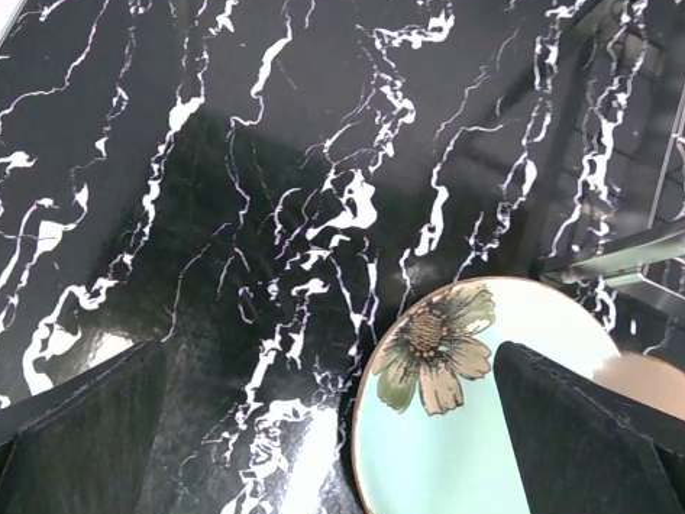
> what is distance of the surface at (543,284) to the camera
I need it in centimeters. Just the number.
39.3
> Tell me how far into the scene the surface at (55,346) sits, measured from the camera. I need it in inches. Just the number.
12.5
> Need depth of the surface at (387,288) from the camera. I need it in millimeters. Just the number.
369
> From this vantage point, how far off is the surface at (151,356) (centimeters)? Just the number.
13.6
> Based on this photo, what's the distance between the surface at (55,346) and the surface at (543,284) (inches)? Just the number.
12.4
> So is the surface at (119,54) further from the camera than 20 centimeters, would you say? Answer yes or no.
yes
